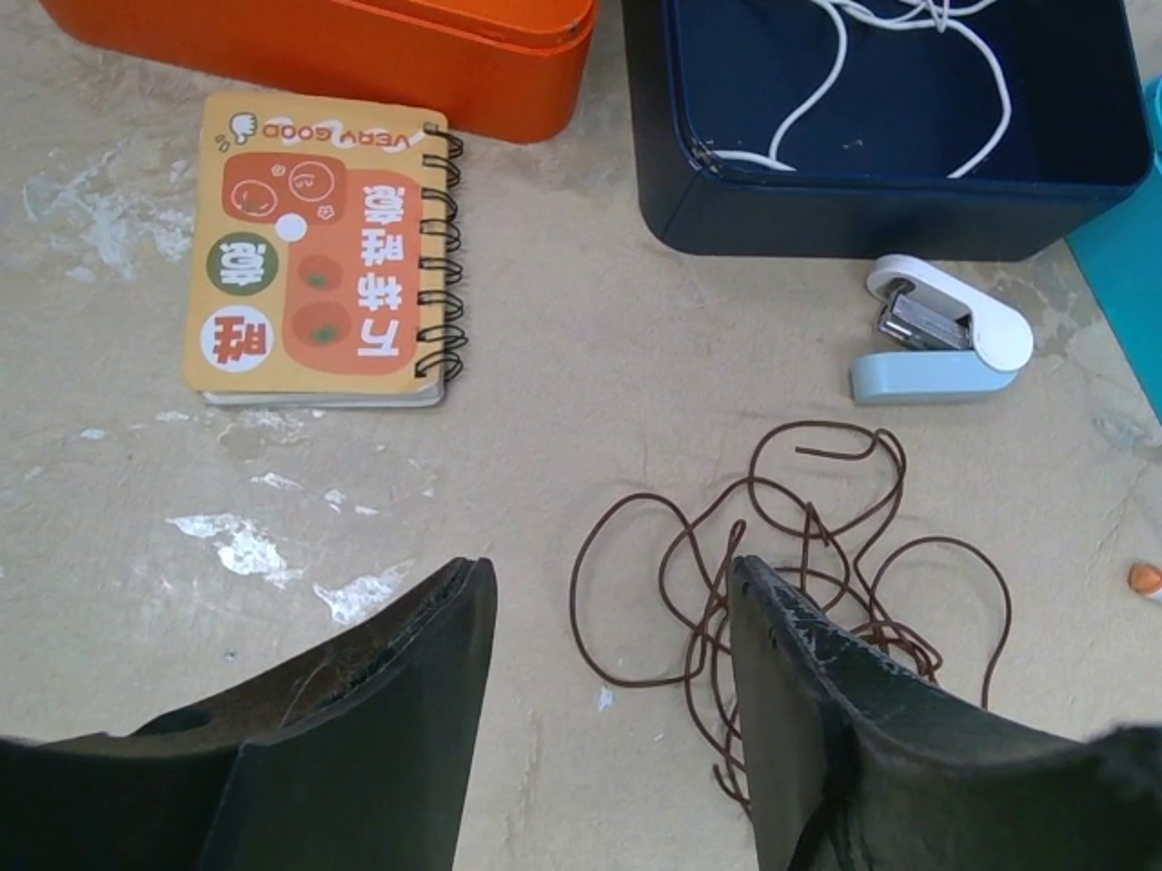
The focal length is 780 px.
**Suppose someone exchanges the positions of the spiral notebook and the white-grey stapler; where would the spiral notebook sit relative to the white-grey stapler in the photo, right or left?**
Right

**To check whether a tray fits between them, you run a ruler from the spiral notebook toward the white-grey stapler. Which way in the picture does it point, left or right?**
Right

